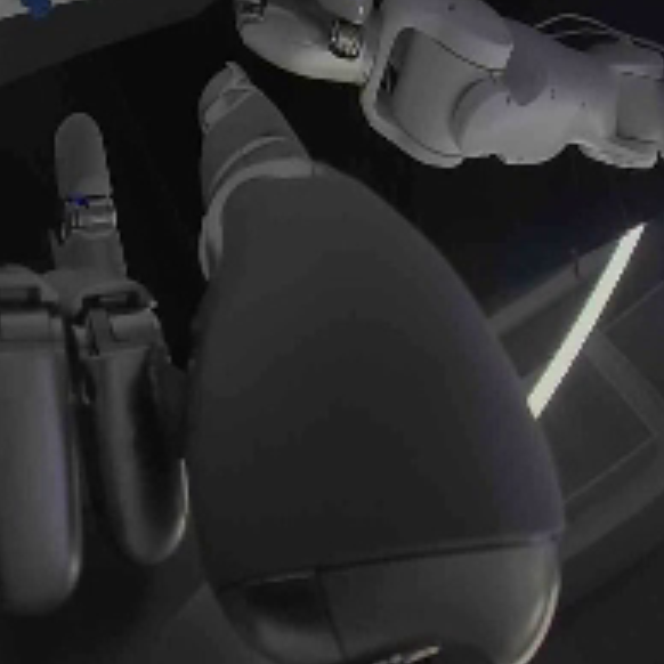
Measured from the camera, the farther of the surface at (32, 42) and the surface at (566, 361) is the surface at (566, 361).
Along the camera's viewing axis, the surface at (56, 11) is 30.3 cm out.
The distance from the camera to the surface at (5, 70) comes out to 32.8 cm.
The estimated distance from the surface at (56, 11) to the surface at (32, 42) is 4.8 cm.
